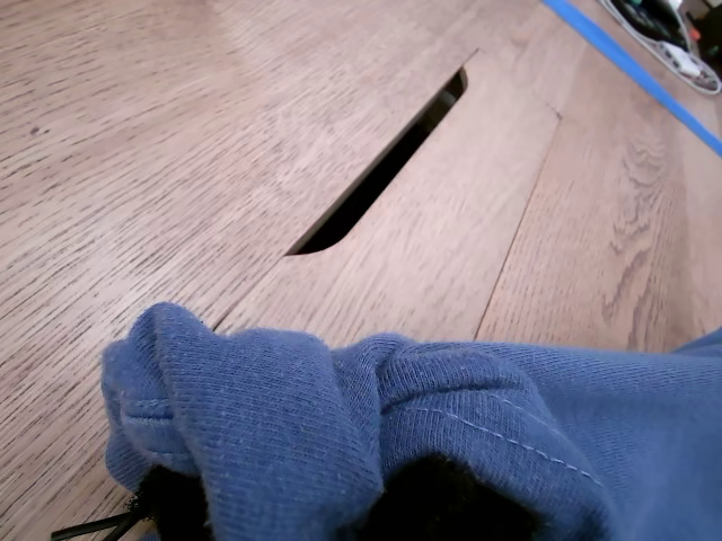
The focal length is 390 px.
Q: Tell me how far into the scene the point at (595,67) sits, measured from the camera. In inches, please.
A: Roughly 17.0 in.
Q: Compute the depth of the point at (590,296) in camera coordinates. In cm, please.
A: Roughly 22.5 cm.
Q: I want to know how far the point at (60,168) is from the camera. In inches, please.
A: Estimated at 5.3 in.
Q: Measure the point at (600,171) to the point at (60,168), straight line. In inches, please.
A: Approximately 13.5 in.
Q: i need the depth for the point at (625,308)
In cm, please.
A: Depth: 23.4 cm.
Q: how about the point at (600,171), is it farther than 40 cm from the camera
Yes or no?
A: no
